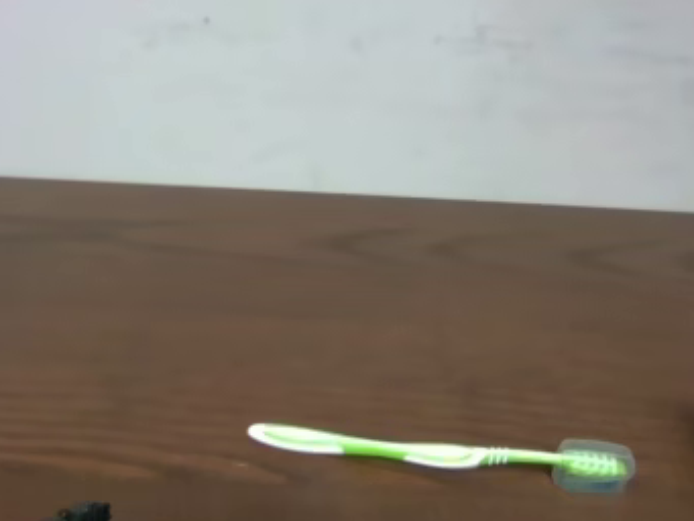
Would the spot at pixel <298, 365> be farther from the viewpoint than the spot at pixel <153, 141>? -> No
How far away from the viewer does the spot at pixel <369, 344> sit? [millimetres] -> 418 millimetres
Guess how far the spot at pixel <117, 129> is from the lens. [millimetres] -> 610 millimetres
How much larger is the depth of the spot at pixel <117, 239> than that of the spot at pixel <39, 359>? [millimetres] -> 133 millimetres
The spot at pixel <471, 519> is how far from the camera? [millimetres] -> 296 millimetres
